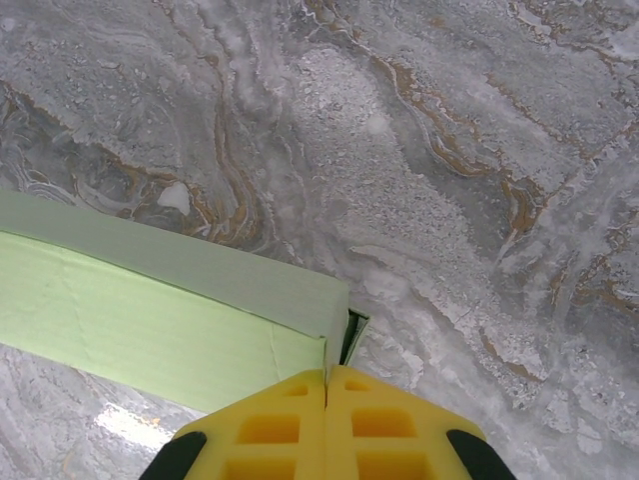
1. The spot at pixel (407, 142) is how far from the camera? Report lengths in centimeters. Tell me briefly.
The spot at pixel (407, 142) sits about 22.5 cm away.
2. From this vantage point, how far off is the spot at pixel (37, 225)? Report lengths in centimeters. Tell me briefly.
Somewhere near 12.1 cm.
3. Determine the distance from the spot at pixel (81, 27) to the spot at pixel (195, 282). Report lengths in centimeters. Tell me briefly.
Best guess: 25.2 cm.
4. How far into the scene is the spot at pixel (81, 27), counting from the camera? Report lengths in centimeters. Tell me briefly.
The camera is 26.0 cm from the spot at pixel (81, 27).
5. How far is the spot at pixel (324, 23) from where the picture was taken? Report lengths in centimeters. Tell me briefly.
It's 24.2 cm away.
6. distance from camera to the spot at pixel (274, 271)? Report lengths in centimeters. Tell me briefly.
11.6 cm or so.
